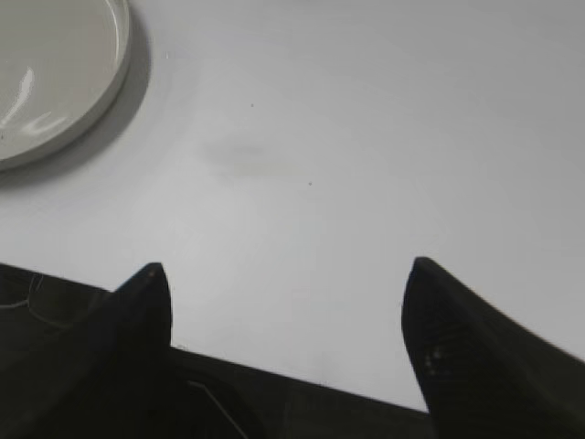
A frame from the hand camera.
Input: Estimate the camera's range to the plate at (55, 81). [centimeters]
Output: Roughly 34.0 centimeters.
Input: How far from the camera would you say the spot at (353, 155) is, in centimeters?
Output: That's 31.9 centimeters.
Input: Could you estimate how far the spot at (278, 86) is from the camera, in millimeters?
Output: It's roughly 338 millimeters from the lens.
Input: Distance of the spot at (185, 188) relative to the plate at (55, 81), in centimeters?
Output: Straight line: 13.4 centimeters.
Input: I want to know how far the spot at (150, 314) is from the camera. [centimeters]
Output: About 10.3 centimeters.
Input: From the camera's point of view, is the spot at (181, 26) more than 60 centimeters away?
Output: No
